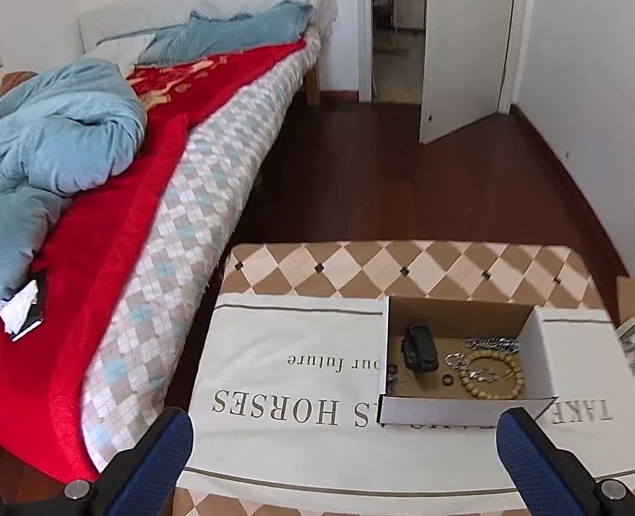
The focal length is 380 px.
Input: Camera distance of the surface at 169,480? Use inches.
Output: 3.4
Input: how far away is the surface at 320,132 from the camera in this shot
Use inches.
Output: 73.7
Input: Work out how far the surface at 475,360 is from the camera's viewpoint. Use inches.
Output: 16.1
